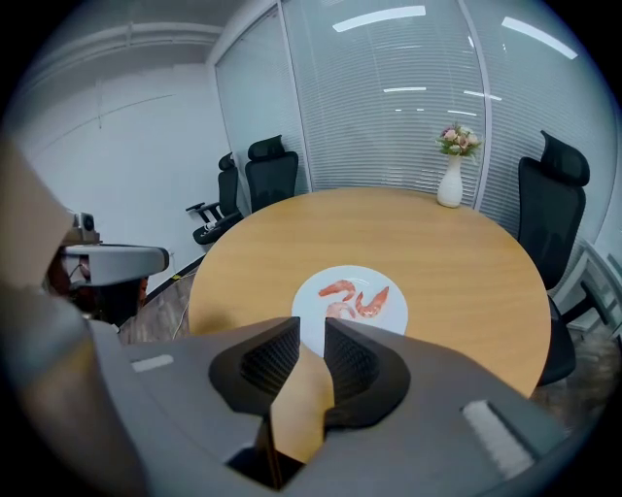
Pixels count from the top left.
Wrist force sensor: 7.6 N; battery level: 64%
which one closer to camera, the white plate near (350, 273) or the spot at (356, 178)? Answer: the white plate near (350, 273)
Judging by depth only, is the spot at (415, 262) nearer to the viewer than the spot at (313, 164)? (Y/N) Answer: Y
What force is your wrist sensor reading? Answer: My wrist force sensor reads 7.6 N.
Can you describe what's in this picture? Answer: A wide-angle view past a gripper's black jaws shows a round wooden table in an office-like room, with food on a white plate, a vase of flowers, and black chairs around it.
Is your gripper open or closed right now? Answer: My gripper is open, with a gap between its jaws.
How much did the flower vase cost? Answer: I can't tell its price from a photo.
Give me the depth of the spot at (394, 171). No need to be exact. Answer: 27 inches
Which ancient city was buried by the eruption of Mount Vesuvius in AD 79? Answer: Pompeii
